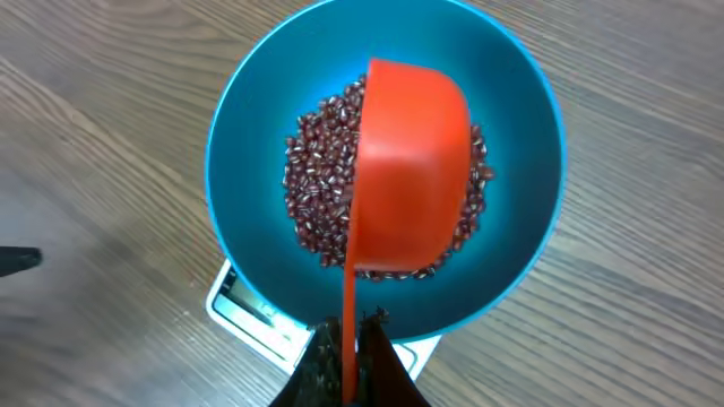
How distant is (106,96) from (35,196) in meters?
0.107

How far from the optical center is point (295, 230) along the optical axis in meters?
0.224

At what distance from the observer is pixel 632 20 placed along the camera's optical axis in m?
0.255

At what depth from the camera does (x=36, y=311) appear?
0.304m

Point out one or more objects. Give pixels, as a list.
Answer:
- orange-red scoop (408, 170)

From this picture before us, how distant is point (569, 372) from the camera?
235 mm

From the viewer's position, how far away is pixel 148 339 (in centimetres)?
28.5

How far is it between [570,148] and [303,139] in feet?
0.596

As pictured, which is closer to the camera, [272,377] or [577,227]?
[577,227]

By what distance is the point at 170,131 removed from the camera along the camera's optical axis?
30.3 cm

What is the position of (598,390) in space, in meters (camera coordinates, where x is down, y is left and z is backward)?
(0.120, -0.153, -0.232)

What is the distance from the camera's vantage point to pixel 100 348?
29.1cm

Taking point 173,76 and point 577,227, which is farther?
point 173,76

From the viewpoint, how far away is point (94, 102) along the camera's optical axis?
0.319 m

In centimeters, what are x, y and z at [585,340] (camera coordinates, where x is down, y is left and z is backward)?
(9.0, -14.7, -23.6)

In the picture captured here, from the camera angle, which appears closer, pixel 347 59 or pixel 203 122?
pixel 347 59

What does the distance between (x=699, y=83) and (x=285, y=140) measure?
0.277m

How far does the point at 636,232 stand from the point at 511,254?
5.16 inches
